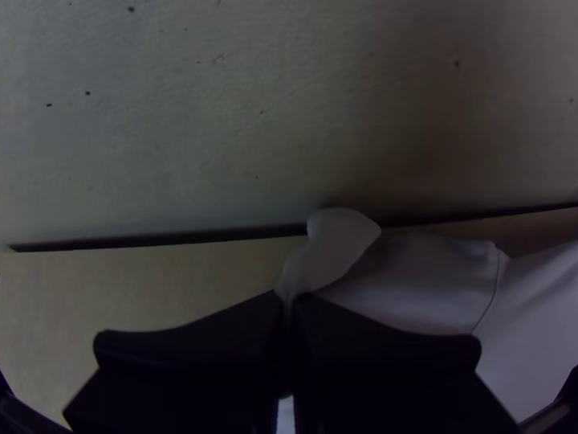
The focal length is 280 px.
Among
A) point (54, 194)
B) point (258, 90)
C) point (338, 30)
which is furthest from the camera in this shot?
point (54, 194)

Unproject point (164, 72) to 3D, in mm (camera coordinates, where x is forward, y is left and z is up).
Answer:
(108, 58, 68)

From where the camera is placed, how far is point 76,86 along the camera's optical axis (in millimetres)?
98

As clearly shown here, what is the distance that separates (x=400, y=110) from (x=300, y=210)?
112 mm

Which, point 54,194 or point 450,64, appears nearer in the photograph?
point 450,64

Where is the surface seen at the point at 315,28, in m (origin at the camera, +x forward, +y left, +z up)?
(0.101, -0.012, 0.083)

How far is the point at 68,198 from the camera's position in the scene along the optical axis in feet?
0.55

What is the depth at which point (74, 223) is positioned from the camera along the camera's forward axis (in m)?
0.20

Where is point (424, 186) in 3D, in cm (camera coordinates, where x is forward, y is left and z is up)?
(21.0, -11.2, 2.5)

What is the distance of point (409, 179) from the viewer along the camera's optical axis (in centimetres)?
20.0

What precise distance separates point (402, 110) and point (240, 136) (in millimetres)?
96

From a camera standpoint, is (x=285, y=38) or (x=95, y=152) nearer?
(x=285, y=38)

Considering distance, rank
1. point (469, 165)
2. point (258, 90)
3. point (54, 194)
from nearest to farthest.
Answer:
point (258, 90)
point (54, 194)
point (469, 165)

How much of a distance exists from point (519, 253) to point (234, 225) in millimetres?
311

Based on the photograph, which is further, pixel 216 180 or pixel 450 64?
pixel 216 180

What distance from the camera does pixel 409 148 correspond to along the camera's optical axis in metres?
0.17

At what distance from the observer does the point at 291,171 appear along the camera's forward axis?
18.2 cm

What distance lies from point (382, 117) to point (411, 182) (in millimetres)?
74

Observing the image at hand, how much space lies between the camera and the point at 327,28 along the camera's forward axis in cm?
10.1

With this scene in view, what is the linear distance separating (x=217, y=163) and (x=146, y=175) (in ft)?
0.16

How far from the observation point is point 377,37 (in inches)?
4.14

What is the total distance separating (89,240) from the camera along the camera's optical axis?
0.22 m

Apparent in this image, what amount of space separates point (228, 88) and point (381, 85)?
79mm
